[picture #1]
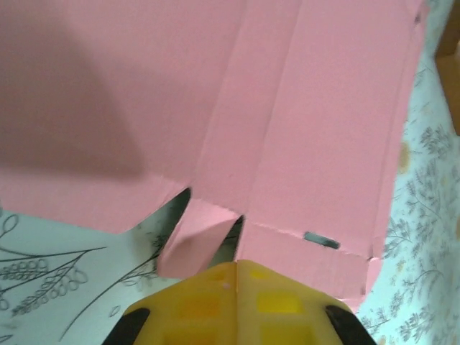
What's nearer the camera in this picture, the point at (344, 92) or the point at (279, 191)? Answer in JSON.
{"estimate": "point at (279, 191)"}
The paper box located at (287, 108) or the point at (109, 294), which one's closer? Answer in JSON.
{"estimate": "point at (109, 294)"}
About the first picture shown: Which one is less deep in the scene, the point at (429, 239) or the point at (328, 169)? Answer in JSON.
{"estimate": "point at (328, 169)"}
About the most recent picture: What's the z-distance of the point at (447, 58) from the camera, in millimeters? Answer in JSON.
{"estimate_mm": 263}
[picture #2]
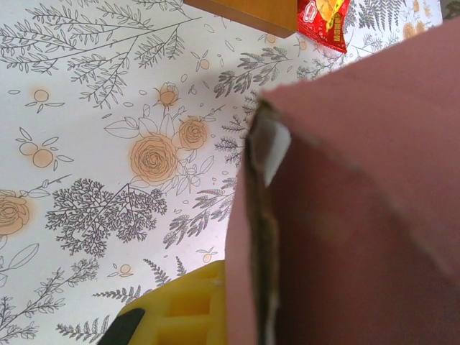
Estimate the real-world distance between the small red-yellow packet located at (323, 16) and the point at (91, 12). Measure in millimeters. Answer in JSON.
{"estimate_mm": 246}
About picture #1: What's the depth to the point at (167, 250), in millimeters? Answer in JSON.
{"estimate_mm": 104}
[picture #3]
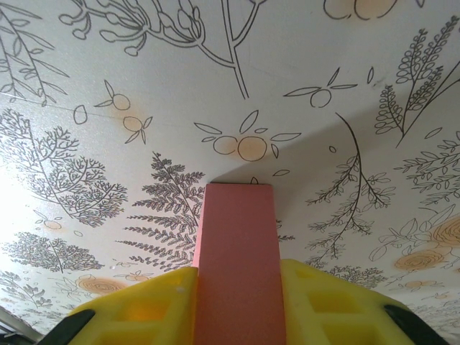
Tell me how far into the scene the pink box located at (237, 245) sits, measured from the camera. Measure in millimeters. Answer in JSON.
{"estimate_mm": 97}
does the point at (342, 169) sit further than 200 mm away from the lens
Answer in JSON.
{"estimate": false}
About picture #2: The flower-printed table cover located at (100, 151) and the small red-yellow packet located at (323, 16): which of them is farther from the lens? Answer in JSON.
{"estimate": "small red-yellow packet"}
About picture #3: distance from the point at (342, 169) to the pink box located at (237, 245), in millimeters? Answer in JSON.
{"estimate_mm": 52}
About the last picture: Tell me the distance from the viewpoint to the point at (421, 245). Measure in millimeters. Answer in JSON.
{"estimate_mm": 159}
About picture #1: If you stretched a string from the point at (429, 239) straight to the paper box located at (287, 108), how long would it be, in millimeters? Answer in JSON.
{"estimate_mm": 265}
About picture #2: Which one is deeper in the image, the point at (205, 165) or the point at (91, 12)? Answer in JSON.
{"estimate": "point at (205, 165)"}
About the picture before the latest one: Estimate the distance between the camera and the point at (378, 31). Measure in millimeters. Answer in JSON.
{"estimate_mm": 404}
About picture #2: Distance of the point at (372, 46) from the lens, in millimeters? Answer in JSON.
{"estimate_mm": 396}
